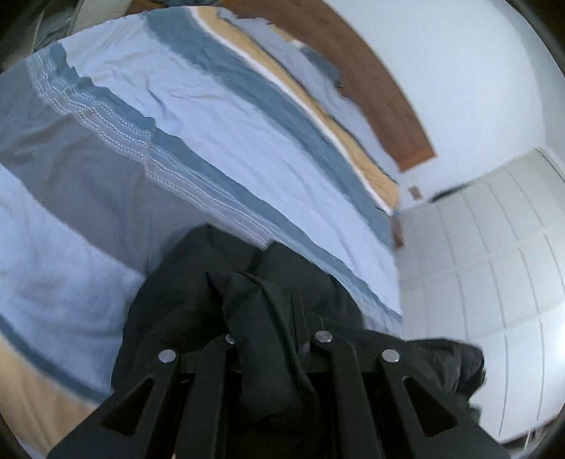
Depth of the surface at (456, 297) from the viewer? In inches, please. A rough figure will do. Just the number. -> 45
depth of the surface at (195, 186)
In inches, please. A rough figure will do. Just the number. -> 15
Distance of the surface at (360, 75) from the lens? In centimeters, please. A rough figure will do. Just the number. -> 107
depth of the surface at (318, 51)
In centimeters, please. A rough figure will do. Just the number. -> 100
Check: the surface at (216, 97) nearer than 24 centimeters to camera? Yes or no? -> No
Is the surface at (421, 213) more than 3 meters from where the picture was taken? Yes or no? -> No
